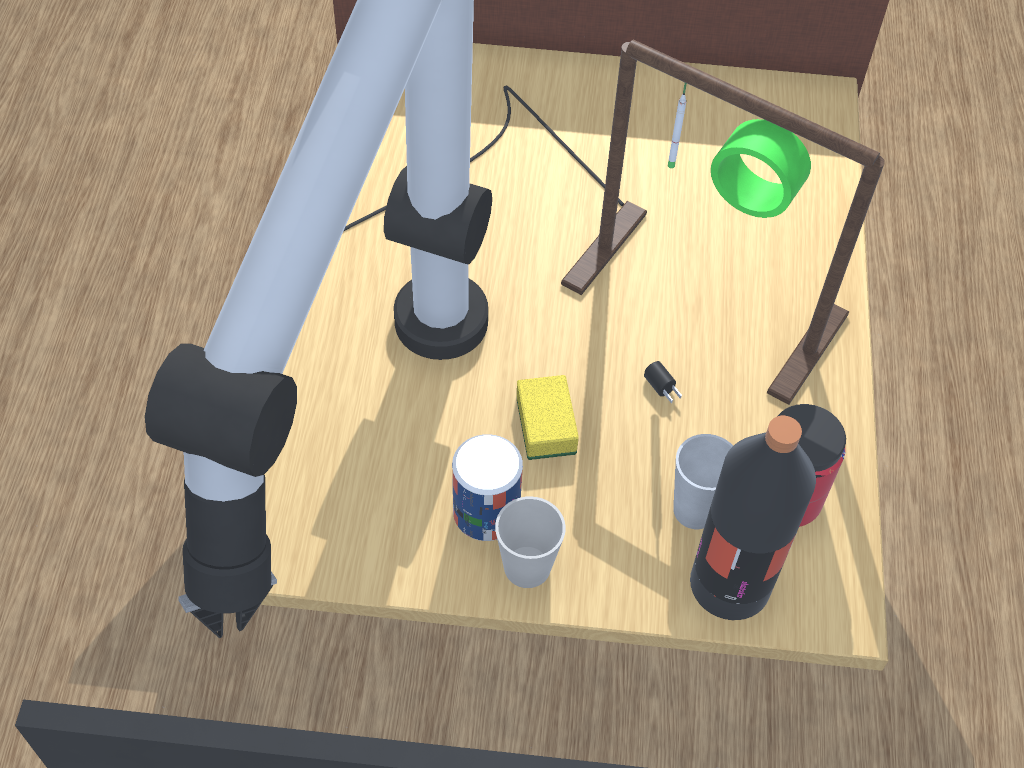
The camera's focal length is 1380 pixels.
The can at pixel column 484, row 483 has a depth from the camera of 1.43 m.
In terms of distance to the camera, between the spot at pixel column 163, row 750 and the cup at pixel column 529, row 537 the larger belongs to the cup at pixel column 529, row 537.
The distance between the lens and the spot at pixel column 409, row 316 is 1.64 m.
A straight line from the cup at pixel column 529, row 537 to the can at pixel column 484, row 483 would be 0.10 m long.
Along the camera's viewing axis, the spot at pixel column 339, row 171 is 1.14 m out.
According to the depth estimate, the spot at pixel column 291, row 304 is 1.13 m from the camera.
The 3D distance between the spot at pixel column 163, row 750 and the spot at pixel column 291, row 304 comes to 0.36 m.
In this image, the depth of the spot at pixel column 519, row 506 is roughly 1.45 m.
